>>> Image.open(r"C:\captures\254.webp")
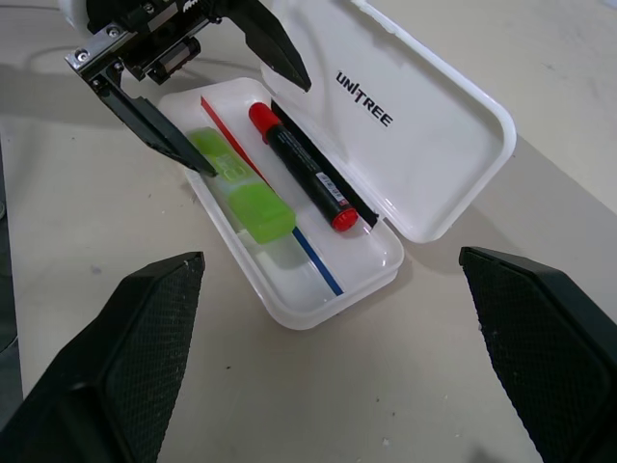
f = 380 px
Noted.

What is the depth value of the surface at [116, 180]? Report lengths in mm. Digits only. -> 248
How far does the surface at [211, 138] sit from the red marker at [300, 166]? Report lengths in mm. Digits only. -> 63
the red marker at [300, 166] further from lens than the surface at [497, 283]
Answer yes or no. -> yes
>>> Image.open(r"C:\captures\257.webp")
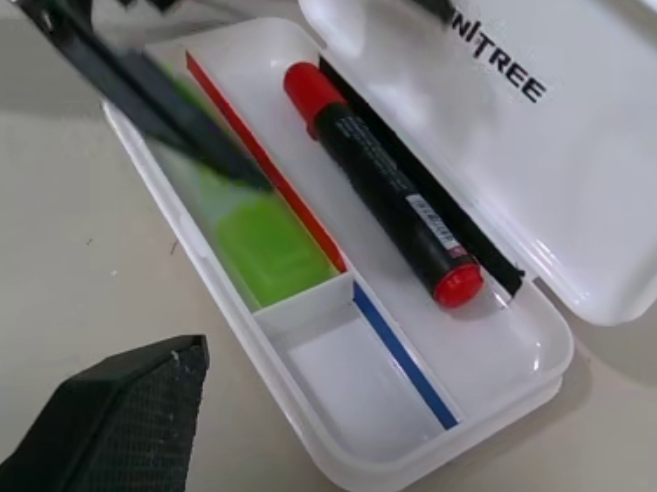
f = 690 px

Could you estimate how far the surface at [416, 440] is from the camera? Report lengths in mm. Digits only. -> 192
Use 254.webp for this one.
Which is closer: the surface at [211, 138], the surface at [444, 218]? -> surface at [444, 218]
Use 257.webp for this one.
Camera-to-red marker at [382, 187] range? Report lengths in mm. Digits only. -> 236
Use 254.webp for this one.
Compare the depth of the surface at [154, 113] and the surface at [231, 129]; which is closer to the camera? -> surface at [154, 113]
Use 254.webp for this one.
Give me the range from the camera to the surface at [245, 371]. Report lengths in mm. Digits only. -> 183
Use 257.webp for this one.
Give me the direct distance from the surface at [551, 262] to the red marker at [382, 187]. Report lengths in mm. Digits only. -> 62
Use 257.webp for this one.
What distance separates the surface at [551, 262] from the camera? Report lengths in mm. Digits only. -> 214
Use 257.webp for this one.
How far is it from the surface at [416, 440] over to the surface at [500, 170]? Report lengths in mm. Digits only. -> 94
